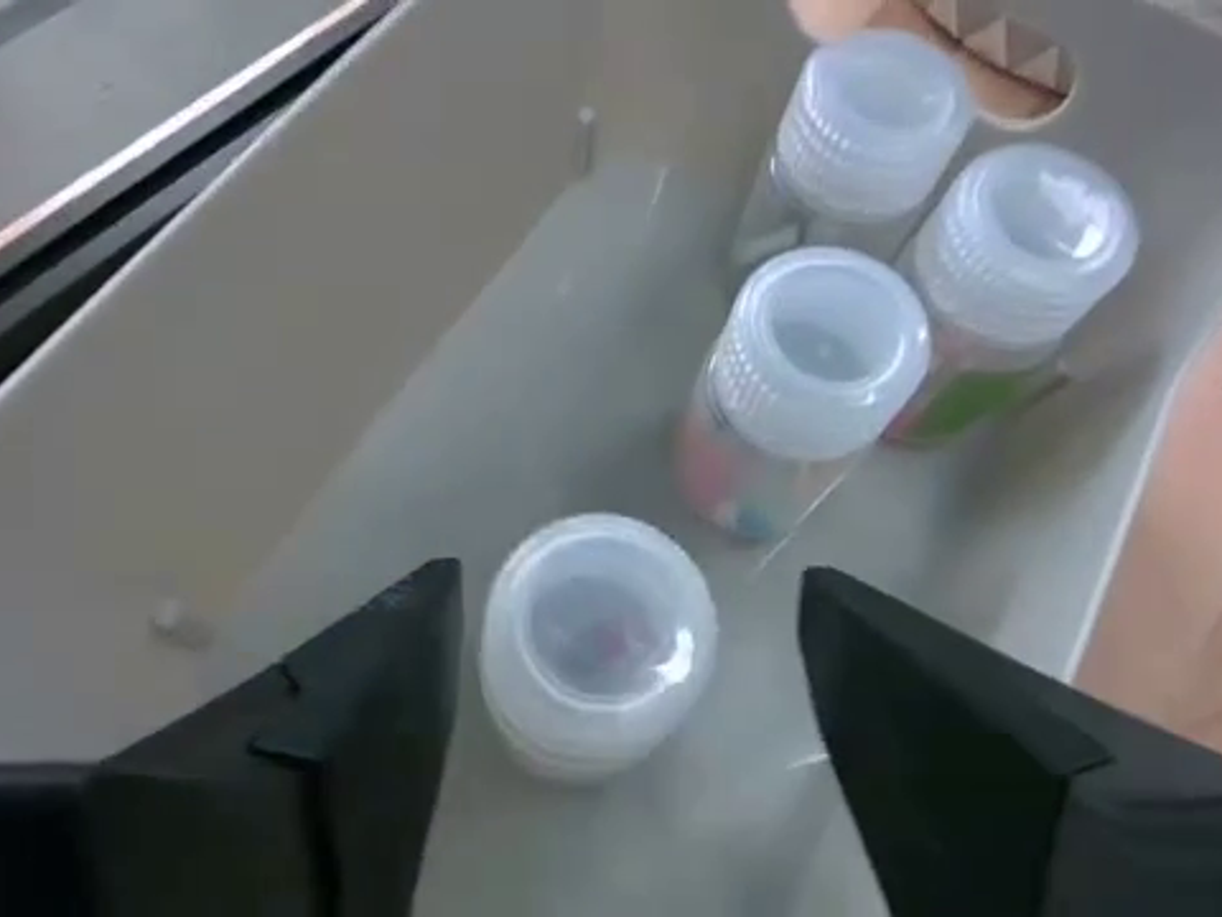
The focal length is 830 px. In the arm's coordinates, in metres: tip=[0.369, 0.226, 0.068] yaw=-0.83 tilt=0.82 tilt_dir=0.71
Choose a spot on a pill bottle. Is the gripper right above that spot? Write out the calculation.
Pill bottle: at (596, 635)
Going straight down, the gripper lands at: (636, 632)
Error right in the image ≈ -0.006 m
Error up in the image ≈ 0.001 m
Image right, in the arm's axes = (cos(yaw), sin(yaw)) = (cos(-0.83), sin(-0.83)) = (0.675, -0.738)
Image up, in the arm's axes = (-sin(yaw), cos(yaw)) = (0.738, 0.675)
Move = error right × image right + error up × image up = -0.006 × (0.675, -0.738) + 0.001 × (0.738, 0.675) = (-0.003, 0.005) m
Target = tip + move = (0.369, 0.226) + (-0.003, 0.005) = (0.366, 0.231) m
Length of the move = √((-0.003)² + 0.005²) = 0.006 m
Lined up (within 0.02 m)? 0.006 < 0.02, so yes
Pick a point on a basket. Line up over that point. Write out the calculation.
Basket: at (131, 459)
Going straight down, the gripper lands at: (636, 632)
Error right in the image ≈ -0.079 m
Error up in the image ≈ 0.028 m
Image right, in the arm's axes = (cos(yaw), sin(yaw)) = (cos(-0.83), sin(-0.83)) = (0.675, -0.738)
Image up, in the arm's axes = (-sin(yaw), cos(yaw)) = (0.738, 0.675)
Move = error right × image right + error up × image up = -0.079 × (0.675, -0.738) + 0.028 × (0.738, 0.675) = (-0.033, 0.077) m
Target = tip + move = (0.369, 0.226) + (-0.033, 0.077) = (0.336, 0.303) m
Length of the move = √((-0.033)² + 0.077²) = 0.084 m
Lined up already (within 0.02 m)? 0.084 ≥ 0.02, so no
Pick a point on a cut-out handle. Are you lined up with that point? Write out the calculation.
Cut-out handle: at (1011, 62)
Going straight down, the gripper lands at: (636, 632)
Error right in the image ≈ 0.121 m
Error up in the image ≈ 0.180 m
Image right, in the arm's axes = (cos(yaw), sin(yaw)) = (cos(-0.83), sin(-0.83)) = (0.675, -0.738)
Image up, in the arm's axes = (-sin(yaw), cos(yaw)) = (0.738, 0.675)
Move = error right × image right + error up × image up = 0.121 × (0.675, -0.738) + 0.180 × (0.738, 0.675) = (0.215, 0.032) m
Target = tip + move = (0.369, 0.226) + (0.215, 0.032) = (0.584, 0.258) m
Length of the move = √(0.215² + 0.032²) = 0.217 m
Lined up (within 0.02 m)? 0.217 ≥ 0.02, so no
